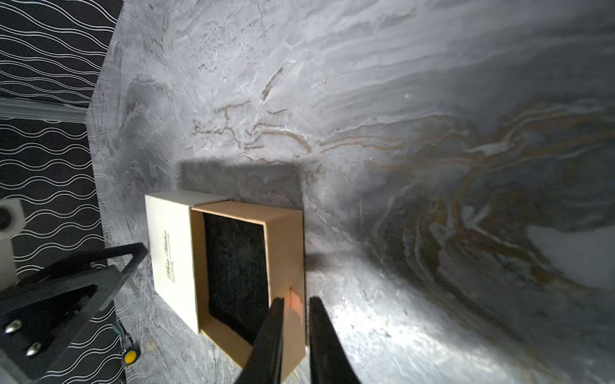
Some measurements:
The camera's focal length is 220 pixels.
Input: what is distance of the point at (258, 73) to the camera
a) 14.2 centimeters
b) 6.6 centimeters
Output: a) 14.2 centimeters
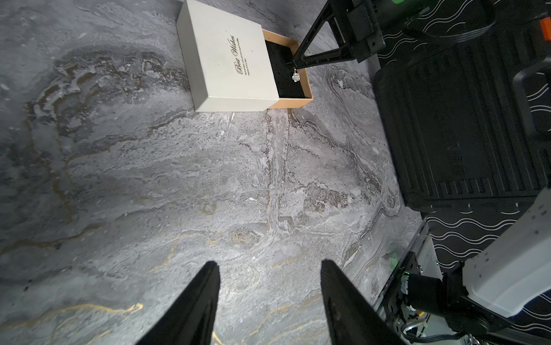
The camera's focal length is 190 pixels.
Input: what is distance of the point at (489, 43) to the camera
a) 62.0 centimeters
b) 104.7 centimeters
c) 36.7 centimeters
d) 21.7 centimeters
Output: c) 36.7 centimeters
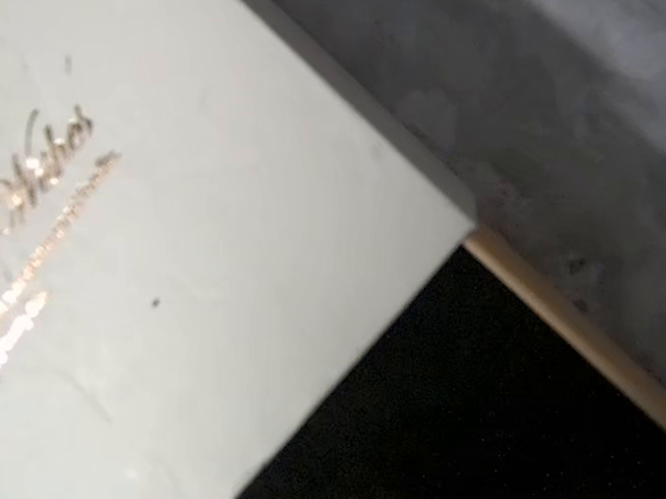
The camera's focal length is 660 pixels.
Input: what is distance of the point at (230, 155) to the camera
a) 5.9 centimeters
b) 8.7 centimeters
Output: b) 8.7 centimeters
